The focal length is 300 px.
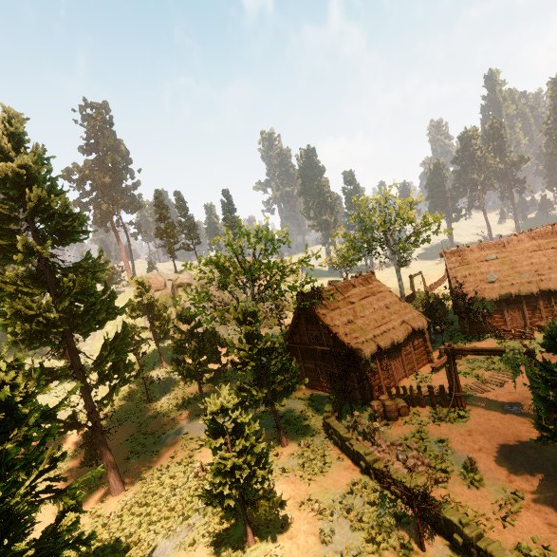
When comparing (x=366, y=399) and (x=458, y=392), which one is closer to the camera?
(x=458, y=392)

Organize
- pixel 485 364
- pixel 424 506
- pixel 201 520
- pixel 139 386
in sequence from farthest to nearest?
1. pixel 139 386
2. pixel 485 364
3. pixel 201 520
4. pixel 424 506

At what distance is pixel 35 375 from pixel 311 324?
1803 cm

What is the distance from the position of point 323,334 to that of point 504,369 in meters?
12.2

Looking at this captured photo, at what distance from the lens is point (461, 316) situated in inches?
1060

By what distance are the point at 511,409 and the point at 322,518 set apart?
11.7m

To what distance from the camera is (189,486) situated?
16.6 meters

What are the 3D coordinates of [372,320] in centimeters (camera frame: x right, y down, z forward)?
(695, 316, 2251)

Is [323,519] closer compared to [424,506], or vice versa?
[424,506]

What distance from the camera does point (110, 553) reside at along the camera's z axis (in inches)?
548

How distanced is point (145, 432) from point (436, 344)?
27040 mm

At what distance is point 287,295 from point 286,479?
135ft

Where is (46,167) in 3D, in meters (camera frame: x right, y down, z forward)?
(-13.85, -6.56, 18.06)

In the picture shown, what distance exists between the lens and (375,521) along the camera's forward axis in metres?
11.3

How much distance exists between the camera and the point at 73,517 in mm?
6761

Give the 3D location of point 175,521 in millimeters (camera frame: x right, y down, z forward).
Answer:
(-4956, 11670, 14253)

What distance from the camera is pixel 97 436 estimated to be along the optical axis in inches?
736

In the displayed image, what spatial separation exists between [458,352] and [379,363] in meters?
5.61

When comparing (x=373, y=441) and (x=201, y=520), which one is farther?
(x=373, y=441)

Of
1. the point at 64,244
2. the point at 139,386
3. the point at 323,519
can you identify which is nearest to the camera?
the point at 323,519

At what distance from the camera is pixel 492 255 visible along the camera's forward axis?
29217mm

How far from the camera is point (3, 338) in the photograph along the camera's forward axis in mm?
47114

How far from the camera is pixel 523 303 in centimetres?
2659
